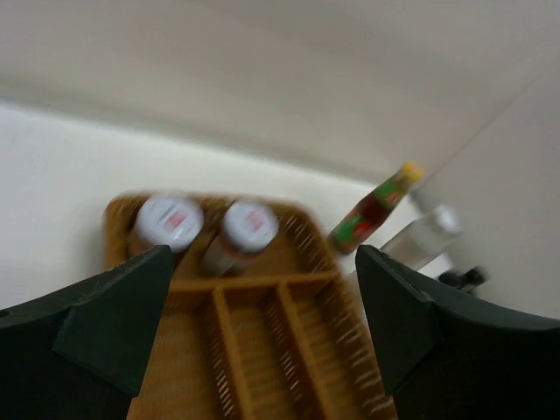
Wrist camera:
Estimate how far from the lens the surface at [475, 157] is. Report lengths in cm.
78.9 centimeters
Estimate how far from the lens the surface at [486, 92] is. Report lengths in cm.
68.9 centimeters
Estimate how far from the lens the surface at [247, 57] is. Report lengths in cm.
53.0 centimeters
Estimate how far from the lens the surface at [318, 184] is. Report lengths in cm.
68.1 centimeters
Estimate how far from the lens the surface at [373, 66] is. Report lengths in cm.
58.8 centimeters
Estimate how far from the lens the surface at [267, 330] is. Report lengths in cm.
41.2 centimeters
